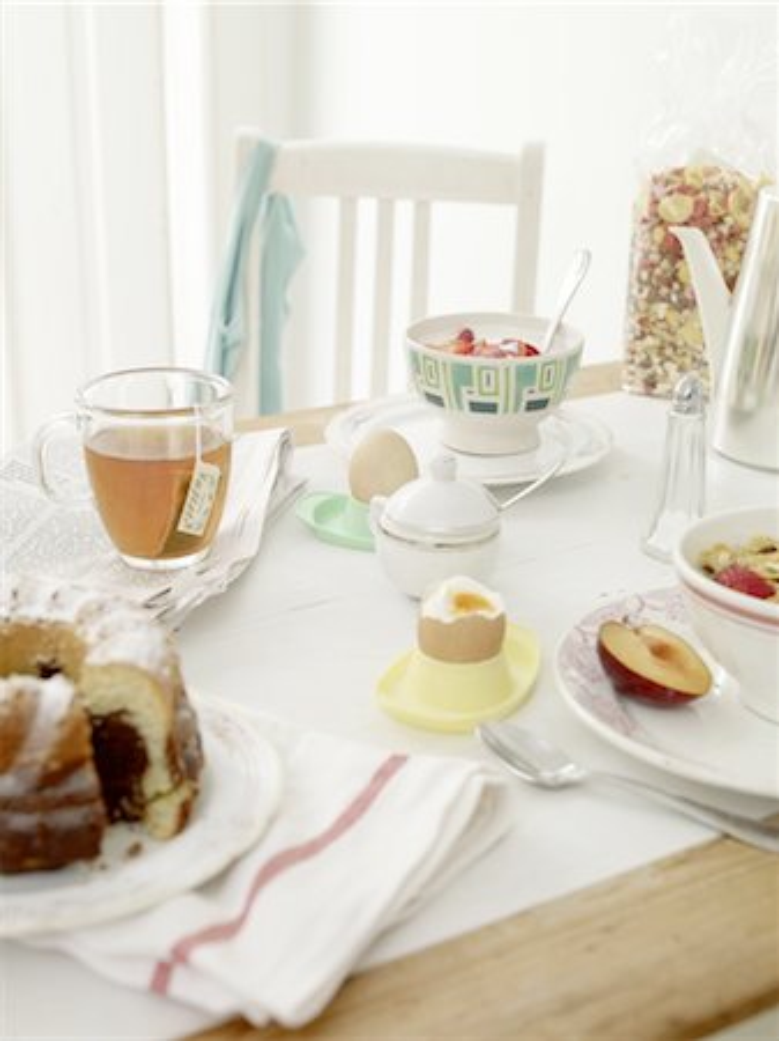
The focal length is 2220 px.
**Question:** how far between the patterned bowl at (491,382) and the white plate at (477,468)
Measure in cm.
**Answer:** about 6.6 centimeters

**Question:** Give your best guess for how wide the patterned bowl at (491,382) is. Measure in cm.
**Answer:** about 12.0 centimeters

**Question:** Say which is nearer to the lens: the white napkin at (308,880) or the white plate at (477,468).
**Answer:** the white napkin

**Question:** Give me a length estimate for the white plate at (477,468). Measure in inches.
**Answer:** about 8.8 inches

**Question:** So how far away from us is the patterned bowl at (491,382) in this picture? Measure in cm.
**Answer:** about 167.4 centimeters

